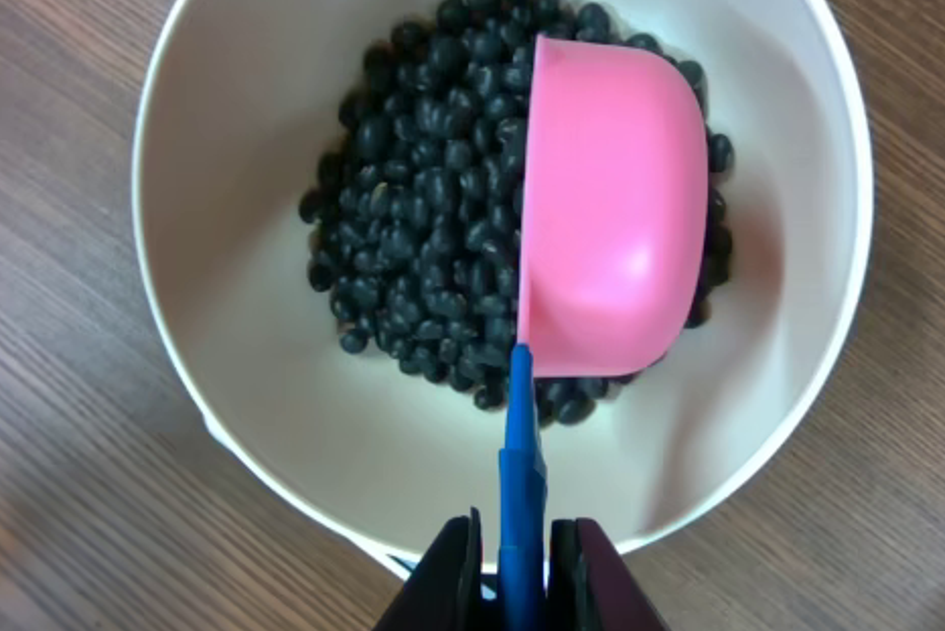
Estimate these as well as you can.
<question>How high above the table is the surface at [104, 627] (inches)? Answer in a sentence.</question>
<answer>It's 0.0 inches up.</answer>
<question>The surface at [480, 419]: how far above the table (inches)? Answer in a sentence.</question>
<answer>It's 2.0 inches up.</answer>
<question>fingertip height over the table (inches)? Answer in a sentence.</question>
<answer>I'd estimate 6.3 inches.</answer>
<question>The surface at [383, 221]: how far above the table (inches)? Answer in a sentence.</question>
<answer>It's 2.3 inches up.</answer>
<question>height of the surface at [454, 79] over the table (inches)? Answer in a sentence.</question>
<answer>Its height is 2.2 inches.</answer>
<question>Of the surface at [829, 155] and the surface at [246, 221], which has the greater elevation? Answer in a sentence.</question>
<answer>The surface at [829, 155] is higher.</answer>
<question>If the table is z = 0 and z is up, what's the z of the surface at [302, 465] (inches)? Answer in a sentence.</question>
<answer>It's 3.8 inches up.</answer>
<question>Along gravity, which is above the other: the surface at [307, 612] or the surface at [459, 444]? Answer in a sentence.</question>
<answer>The surface at [459, 444] is higher.</answer>
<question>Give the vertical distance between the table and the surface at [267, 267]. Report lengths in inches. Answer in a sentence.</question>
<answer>Its height is 2.7 inches.</answer>
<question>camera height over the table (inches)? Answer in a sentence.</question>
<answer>The camera is at 9.7 inches.</answer>
